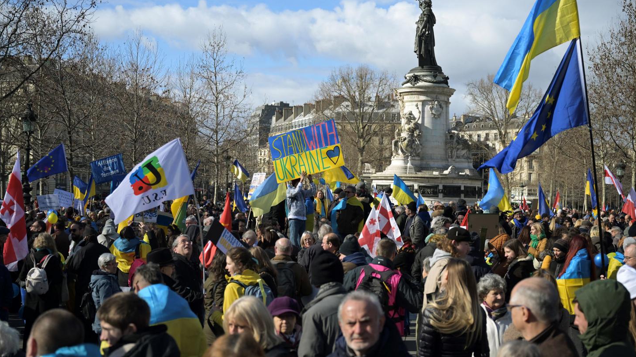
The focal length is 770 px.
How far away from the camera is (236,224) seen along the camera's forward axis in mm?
15333

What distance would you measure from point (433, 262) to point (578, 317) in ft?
8.59

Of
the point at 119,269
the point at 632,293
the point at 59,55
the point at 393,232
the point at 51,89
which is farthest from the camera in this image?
the point at 51,89

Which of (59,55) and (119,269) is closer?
(119,269)

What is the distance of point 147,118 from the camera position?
41985 mm

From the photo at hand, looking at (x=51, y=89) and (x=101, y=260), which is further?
(x=51, y=89)

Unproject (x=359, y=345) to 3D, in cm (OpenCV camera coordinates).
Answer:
(22, 88, 400)

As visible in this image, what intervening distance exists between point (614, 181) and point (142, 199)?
15285 mm

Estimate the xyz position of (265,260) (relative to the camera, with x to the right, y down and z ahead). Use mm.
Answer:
(-477, 752, 6993)

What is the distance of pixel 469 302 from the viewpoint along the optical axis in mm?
5035

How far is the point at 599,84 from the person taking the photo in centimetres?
3460

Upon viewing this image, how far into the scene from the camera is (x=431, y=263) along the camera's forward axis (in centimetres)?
698

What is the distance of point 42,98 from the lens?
116ft

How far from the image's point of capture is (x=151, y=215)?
51.6 ft

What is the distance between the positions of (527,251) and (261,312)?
705 cm

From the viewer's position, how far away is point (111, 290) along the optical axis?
789cm

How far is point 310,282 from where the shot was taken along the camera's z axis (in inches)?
302

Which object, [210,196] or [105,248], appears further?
[210,196]

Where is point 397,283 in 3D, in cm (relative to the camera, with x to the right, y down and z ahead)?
(69, 90, 659)

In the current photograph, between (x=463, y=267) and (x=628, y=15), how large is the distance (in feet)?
81.2

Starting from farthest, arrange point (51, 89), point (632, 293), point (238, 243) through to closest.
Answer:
point (51, 89) > point (238, 243) > point (632, 293)

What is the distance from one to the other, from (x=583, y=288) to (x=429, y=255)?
17.2 feet

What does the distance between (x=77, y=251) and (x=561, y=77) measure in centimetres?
593
